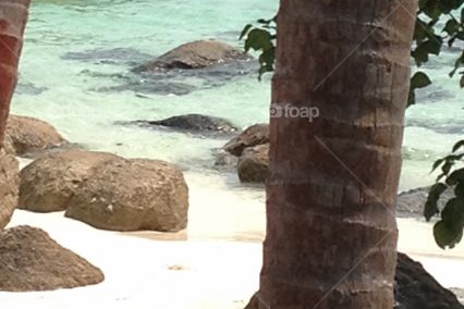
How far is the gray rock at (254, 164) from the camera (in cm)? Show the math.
Endpoints: (256, 145), (256, 185)
Real span ≈ 34.4 cm
Span in pixels = 185 - 145 = 40 px
Focal length ≈ 1780 px
Distance from the camera = focal length · real span / span in pixels = 1780 · 34.4 / 40 = 1530.8 cm
